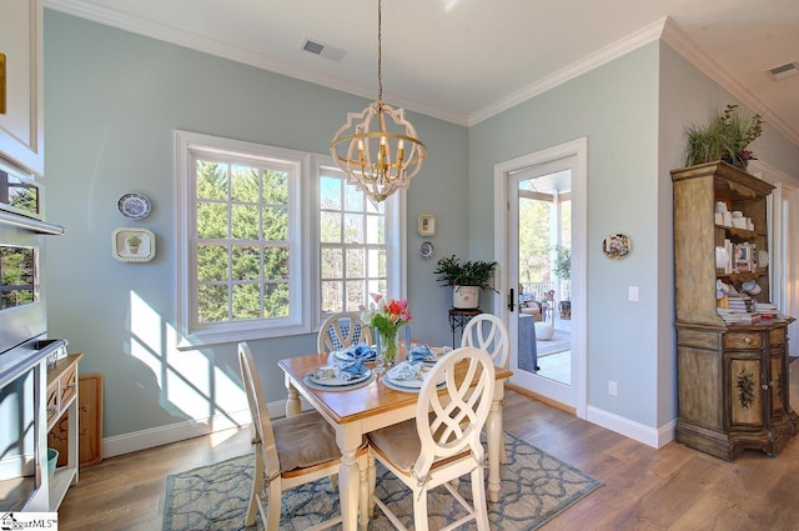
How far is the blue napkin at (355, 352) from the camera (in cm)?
212.3
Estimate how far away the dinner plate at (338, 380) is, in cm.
185.0
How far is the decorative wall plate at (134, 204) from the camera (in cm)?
252.3
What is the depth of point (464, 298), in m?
3.812
